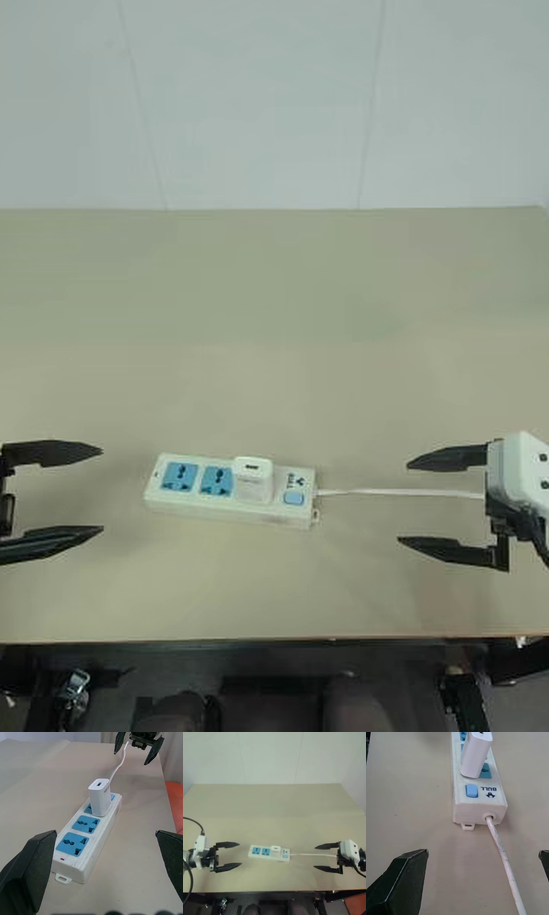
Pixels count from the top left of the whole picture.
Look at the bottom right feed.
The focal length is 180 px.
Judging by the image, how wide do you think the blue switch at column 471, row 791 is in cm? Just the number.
1.2
